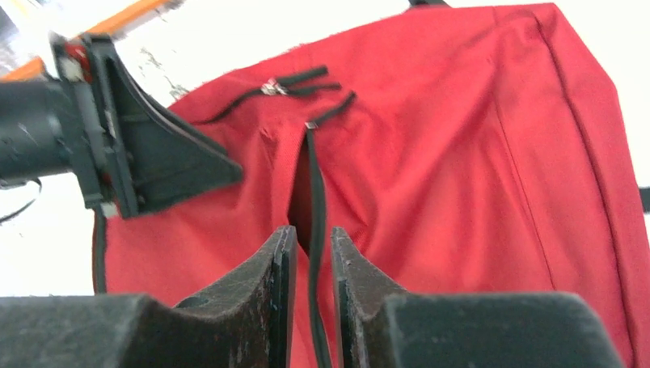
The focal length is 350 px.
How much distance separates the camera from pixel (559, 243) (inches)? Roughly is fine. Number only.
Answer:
8
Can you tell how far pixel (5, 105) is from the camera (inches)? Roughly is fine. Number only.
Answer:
7
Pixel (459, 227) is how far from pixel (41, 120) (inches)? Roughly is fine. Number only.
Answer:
10
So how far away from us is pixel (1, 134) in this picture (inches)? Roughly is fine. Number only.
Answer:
7
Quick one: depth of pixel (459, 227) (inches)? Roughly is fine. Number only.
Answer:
9
